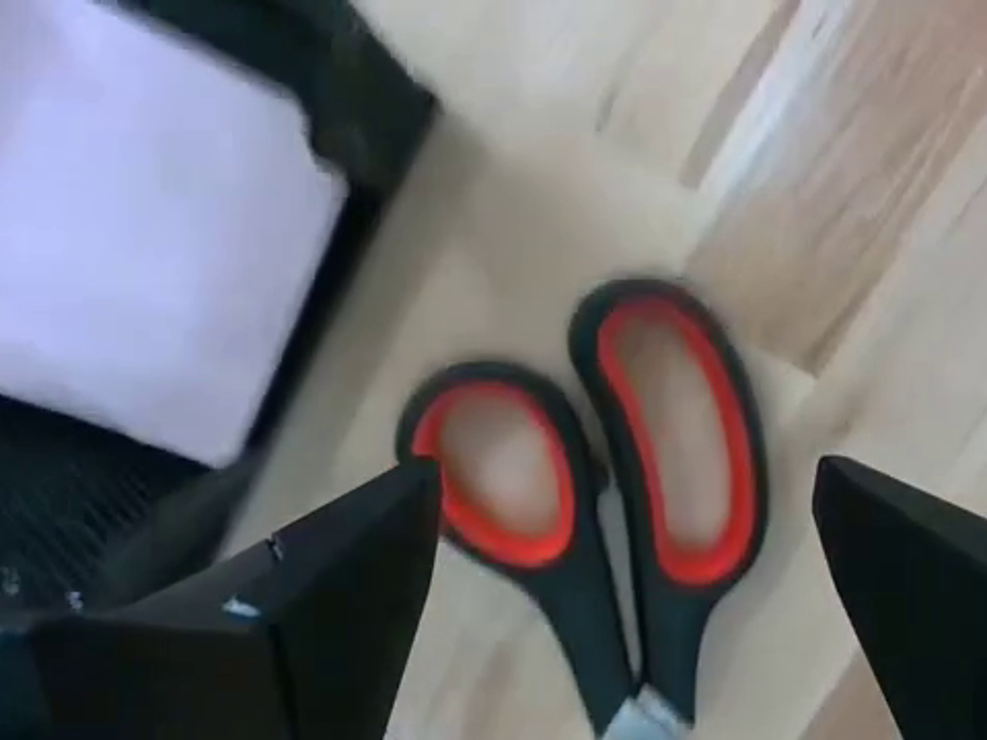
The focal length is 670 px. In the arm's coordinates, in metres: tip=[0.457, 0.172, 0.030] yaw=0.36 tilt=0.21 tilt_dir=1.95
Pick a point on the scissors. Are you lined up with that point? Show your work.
Scissors: at (552, 562)
Spot straight below the gripper: (631, 446)
Error right in the image ≈ -0.017 m
Error up in the image ≈ -0.026 m
Image right, in the arm's axes = (cos(yaw), sin(yaw)) = (cos(0.36), sin(0.36)) = (0.936, 0.352)
Image up, in the arm's axes = (-sin(yaw), cos(yaw)) = (-0.352, 0.936)
Move = error right × image right + error up × image up = -0.017 × (0.936, 0.352) + (-0.026) × (-0.352, 0.936) = (-0.007, -0.030) m
Target = tip + move = (0.457, 0.172) + (-0.007, -0.030) = (0.450, 0.142) m
Distance to move = √((-0.007)² + (-0.030)²) = 0.031 m
Lined up (within 0.02 m)? 0.031 ≥ 0.02, so no
